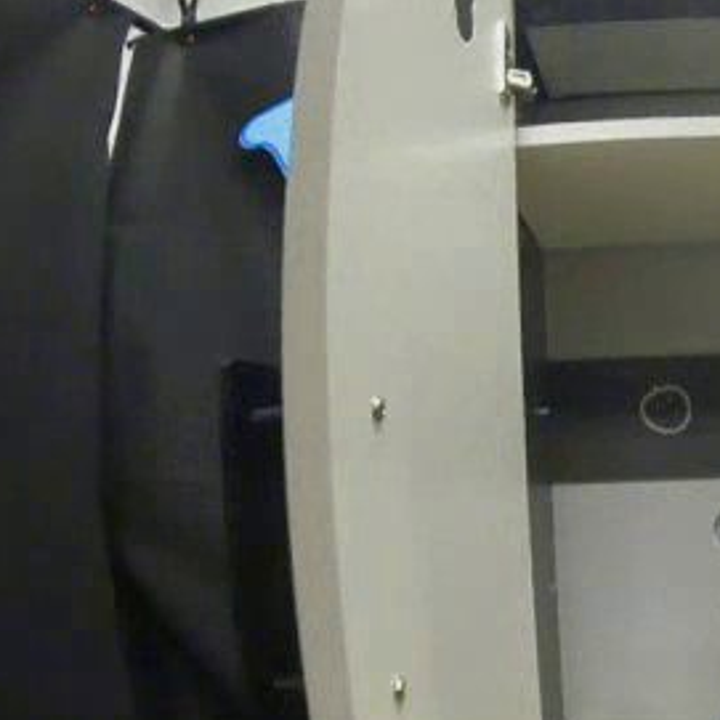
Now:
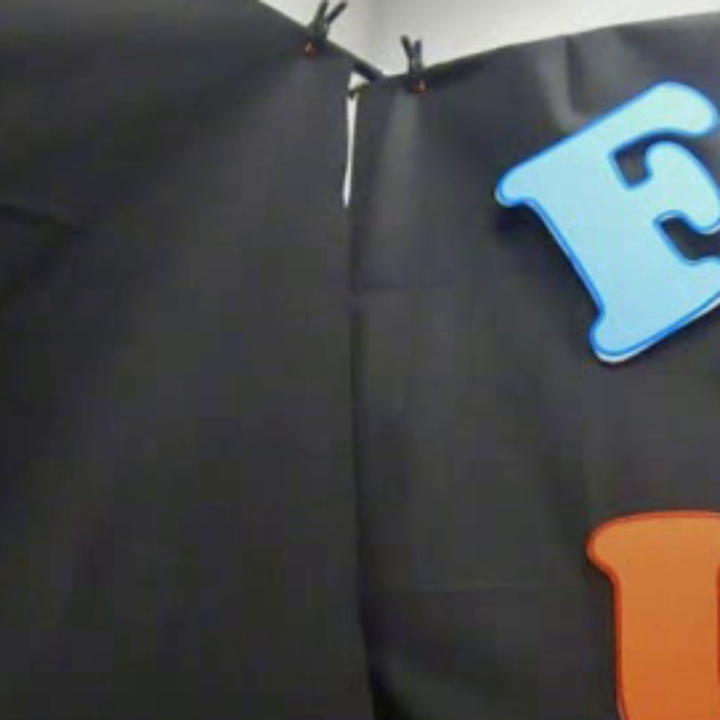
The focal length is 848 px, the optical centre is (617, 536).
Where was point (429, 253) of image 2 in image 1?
[179, 189]
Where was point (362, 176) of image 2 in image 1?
[128, 122]
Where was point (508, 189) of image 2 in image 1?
[250, 135]
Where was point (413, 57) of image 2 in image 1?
[187, 13]
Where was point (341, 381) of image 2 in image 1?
[92, 303]
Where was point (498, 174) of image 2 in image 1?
[243, 121]
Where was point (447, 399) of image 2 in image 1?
[181, 318]
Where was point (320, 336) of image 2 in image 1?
[76, 264]
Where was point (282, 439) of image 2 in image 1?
[40, 355]
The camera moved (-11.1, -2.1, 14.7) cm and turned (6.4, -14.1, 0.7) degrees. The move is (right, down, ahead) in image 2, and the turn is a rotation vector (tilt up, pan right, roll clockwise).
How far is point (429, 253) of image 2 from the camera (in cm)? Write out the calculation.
In image 1: (179, 189)
Lens distortion: too large to triangulate
Depth by eye: about 90.0 cm
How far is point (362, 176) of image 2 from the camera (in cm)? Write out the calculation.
In image 1: (128, 122)
Lens distortion: too large to triangulate
Depth by eye: about 91.0 cm
